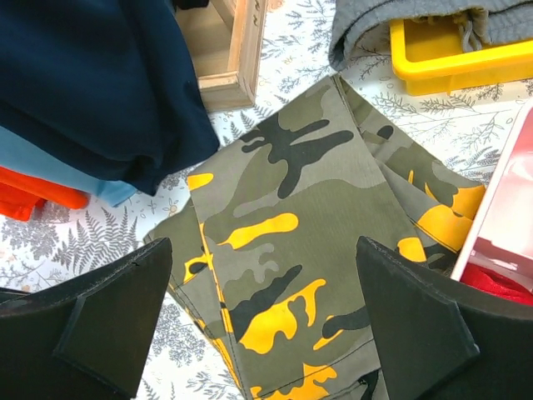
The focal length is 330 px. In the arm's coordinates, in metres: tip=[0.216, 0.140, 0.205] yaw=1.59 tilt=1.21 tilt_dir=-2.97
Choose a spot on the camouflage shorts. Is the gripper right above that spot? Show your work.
Camouflage shorts: at (308, 233)
Spot straight below the gripper: (333, 275)
Offset right in the picture ~ -0.020 m
Offset up in the picture ~ 0.037 m
Picture right, in the arm's axes = (cos(yaw), sin(yaw)) = (cos(1.59), sin(1.59)) = (-0.019, 1.000)
Picture up, in the arm's axes = (-sin(yaw), cos(yaw)) = (-1.000, -0.019)
Move = offset right * picture right + offset up * picture up = -0.020 * (-0.019, 1.000) + 0.037 * (-1.000, -0.019) = (-0.037, -0.021) m
New position = tip + move = (0.216, 0.140) + (-0.037, -0.021) = (0.179, 0.119) m
Length of the move = sqrt((-0.037)**2 + (-0.021)**2) = 0.043 m
Lined up (within 0.02 m)? 0.043 >= 0.02, so no
